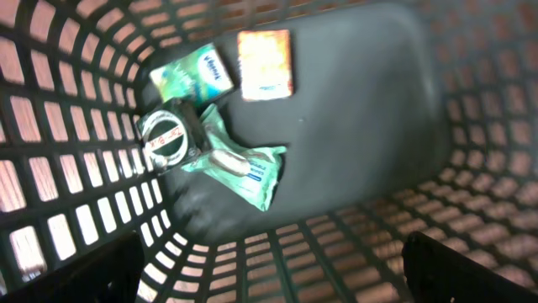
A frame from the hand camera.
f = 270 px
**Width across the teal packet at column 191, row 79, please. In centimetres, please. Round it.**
Close to 5 cm.

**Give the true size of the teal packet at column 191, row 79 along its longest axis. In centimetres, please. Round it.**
Roughly 7 cm.

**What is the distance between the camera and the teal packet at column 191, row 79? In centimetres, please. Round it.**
29 cm from the camera.

